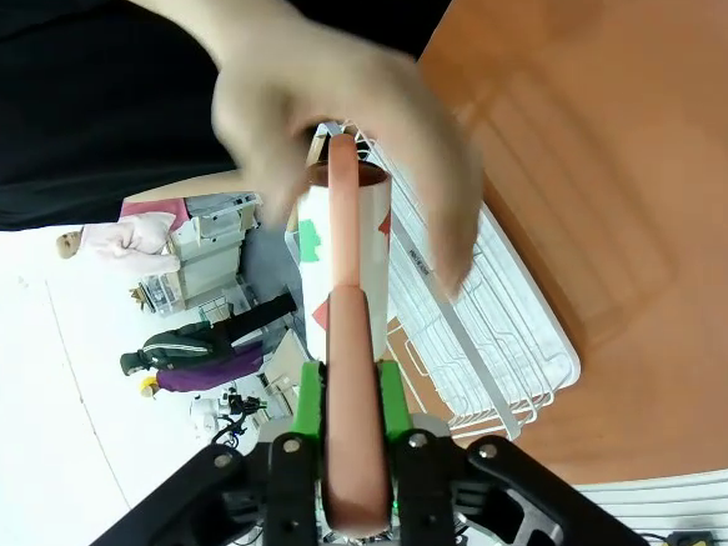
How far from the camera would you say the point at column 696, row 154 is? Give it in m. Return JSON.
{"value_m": 0.30}

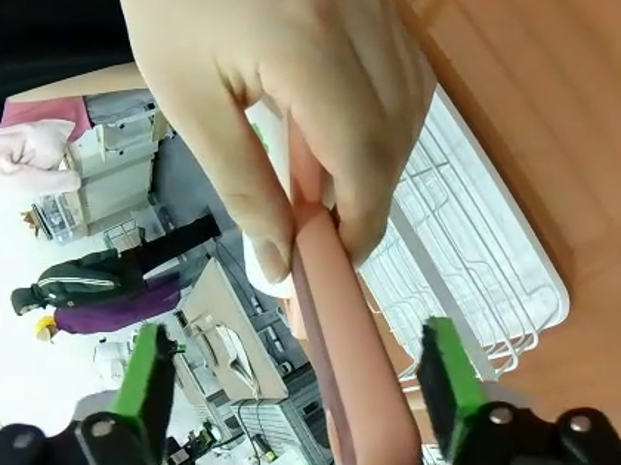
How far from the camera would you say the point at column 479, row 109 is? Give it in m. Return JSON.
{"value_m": 0.49}

